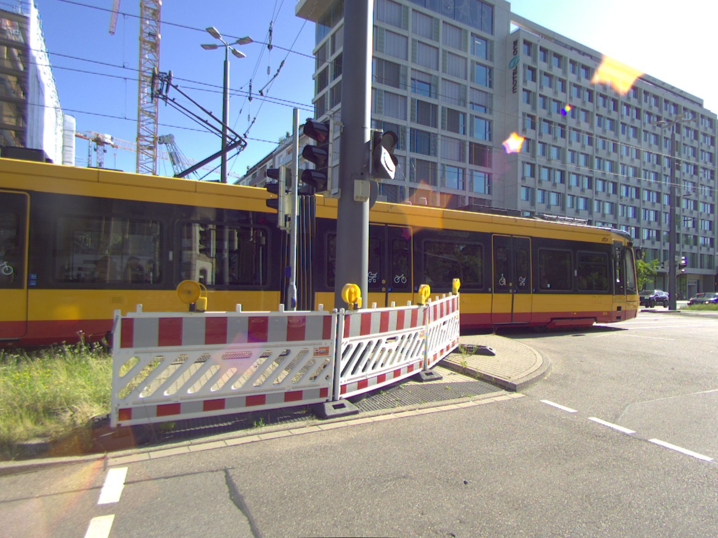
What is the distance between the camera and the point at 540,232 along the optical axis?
43.1 ft

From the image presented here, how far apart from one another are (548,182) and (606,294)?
45330 mm

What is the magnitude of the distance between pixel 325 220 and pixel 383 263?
5.67 ft

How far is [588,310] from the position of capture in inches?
556

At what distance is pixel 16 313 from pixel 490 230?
1070cm

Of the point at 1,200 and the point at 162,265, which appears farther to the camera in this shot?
the point at 162,265

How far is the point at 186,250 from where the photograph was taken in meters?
9.17

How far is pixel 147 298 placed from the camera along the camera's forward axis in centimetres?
818

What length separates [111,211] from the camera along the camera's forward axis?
792 centimetres

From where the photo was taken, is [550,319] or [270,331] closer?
[270,331]

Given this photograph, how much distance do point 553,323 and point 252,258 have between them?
9.80 meters

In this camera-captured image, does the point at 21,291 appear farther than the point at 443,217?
No

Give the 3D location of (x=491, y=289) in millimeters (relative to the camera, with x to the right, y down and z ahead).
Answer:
(3613, 543, 12120)

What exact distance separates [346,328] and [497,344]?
4771 mm

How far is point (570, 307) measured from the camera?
13.7 metres

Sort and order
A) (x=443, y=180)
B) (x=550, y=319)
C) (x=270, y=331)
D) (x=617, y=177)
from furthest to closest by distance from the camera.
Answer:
(x=617, y=177), (x=443, y=180), (x=550, y=319), (x=270, y=331)

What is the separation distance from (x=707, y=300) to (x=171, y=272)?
3601cm

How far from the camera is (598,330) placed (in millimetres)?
12942

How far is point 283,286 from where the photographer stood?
940 cm

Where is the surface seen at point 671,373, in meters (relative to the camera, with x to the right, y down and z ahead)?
(5.03, 1.62, 7.19)

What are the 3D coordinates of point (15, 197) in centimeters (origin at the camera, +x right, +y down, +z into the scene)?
(-579, -117, 736)

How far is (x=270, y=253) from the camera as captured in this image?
31.0 ft

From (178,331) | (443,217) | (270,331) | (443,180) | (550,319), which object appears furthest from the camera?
(443,180)
